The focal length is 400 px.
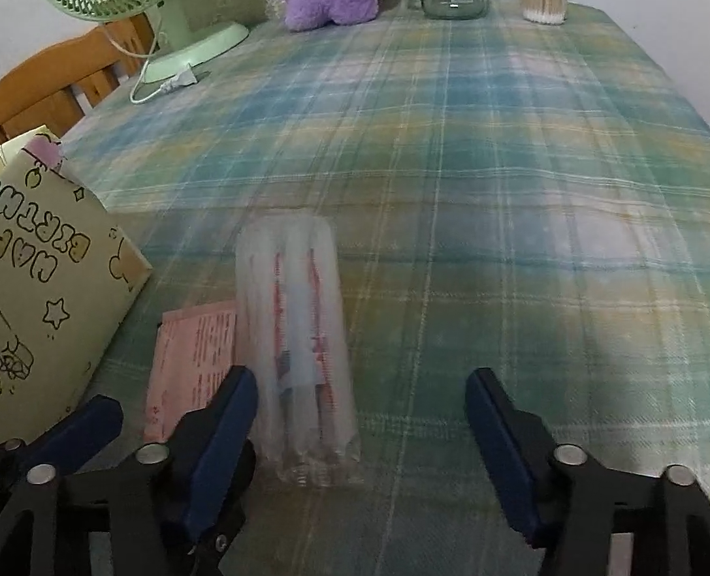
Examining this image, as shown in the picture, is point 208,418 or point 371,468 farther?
point 371,468

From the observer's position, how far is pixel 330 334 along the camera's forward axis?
5.87 inches

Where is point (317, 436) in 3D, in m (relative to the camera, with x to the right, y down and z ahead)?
(-0.013, 0.050, 0.129)

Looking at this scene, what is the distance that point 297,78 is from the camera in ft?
1.058

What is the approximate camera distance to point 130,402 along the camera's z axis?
151 mm

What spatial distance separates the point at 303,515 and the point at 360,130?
216 mm

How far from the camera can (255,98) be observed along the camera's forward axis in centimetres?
31.5

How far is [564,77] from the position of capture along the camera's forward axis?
251 mm

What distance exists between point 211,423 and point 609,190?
0.201 m

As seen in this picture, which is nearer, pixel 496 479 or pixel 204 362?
pixel 496 479

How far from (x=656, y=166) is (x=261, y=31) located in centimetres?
52.8

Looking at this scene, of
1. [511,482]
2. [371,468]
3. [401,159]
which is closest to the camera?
[511,482]

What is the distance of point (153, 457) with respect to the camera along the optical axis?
0.238 ft

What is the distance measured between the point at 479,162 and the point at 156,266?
7.25 inches

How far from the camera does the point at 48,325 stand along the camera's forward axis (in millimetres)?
132

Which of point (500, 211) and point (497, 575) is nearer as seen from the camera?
point (497, 575)

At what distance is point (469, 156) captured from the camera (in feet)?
0.672

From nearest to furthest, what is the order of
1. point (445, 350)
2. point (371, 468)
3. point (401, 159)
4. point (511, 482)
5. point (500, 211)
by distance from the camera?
point (511, 482), point (371, 468), point (445, 350), point (500, 211), point (401, 159)

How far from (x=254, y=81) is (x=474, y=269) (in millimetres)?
305

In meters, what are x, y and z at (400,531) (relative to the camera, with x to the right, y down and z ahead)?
(0.013, 0.074, 0.106)

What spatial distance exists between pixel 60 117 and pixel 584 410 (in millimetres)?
1089

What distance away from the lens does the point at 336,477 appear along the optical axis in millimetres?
120

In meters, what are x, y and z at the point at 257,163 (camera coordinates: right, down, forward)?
(-0.063, -0.079, 0.243)
